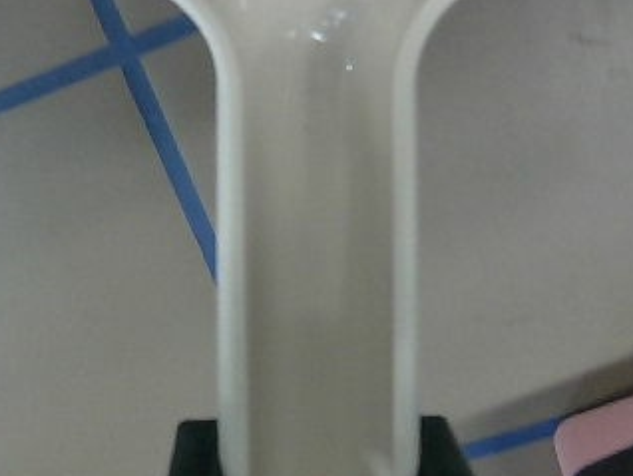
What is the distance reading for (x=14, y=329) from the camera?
1.478ft

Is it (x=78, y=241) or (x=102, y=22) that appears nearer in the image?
(x=102, y=22)

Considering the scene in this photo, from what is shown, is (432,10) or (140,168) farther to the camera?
(140,168)

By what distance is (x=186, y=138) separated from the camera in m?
0.42

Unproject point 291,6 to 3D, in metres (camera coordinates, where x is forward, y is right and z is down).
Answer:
(0.150, -0.004, -0.037)

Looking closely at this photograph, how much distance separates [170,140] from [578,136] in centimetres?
18.1

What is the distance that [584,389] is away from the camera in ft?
1.49

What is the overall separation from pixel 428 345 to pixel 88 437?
7.00 inches

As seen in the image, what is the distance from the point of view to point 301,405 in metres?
0.15

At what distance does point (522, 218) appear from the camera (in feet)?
1.41

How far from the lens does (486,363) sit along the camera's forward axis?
45.1 centimetres

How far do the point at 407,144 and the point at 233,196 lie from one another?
0.03m

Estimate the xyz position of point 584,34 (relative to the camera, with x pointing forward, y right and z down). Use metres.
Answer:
(0.404, 0.113, -0.086)

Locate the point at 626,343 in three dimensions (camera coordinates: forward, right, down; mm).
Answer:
(447, 144, 49)

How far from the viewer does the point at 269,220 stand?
5.84 inches

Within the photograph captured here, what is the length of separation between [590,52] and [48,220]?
0.834 feet

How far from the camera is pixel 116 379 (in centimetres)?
45.7

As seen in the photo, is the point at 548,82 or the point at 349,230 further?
the point at 548,82

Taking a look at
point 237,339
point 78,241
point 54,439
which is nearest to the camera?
point 237,339

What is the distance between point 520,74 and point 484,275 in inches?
3.65

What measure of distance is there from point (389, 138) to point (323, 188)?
14 mm

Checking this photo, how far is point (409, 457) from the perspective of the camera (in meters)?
0.14

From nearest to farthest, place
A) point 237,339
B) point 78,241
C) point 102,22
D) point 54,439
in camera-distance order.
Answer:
point 237,339 < point 102,22 < point 78,241 < point 54,439
